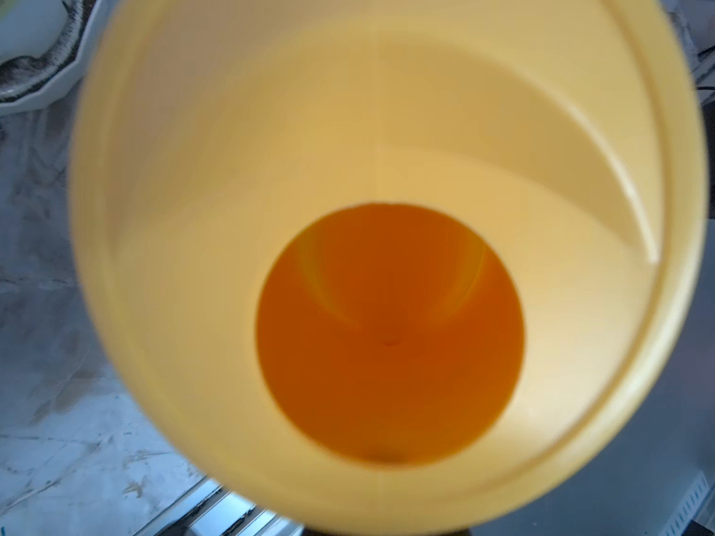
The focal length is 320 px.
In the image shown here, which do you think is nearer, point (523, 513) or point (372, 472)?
point (372, 472)

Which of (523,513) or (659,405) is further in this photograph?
(659,405)

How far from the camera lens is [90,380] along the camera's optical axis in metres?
0.221

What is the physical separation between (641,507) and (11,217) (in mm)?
701

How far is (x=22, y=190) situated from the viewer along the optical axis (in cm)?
21.3

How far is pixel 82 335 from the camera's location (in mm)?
221

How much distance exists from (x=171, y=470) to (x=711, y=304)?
0.682m

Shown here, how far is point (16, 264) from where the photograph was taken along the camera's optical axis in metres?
0.212

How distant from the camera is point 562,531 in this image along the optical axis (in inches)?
13.34

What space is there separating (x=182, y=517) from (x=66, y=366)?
0.125m

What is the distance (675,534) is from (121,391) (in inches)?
28.11

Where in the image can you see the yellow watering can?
(382, 132)

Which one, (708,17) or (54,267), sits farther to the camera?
(708,17)

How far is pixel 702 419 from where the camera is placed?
0.420 m

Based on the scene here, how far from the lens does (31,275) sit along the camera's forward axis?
0.702ft

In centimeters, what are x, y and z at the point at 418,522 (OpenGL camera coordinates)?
(1.0, -3.7, -4.7)

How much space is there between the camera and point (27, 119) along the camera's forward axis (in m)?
0.214

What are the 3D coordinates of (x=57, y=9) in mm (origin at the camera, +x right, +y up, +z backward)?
(-159, 130, -193)
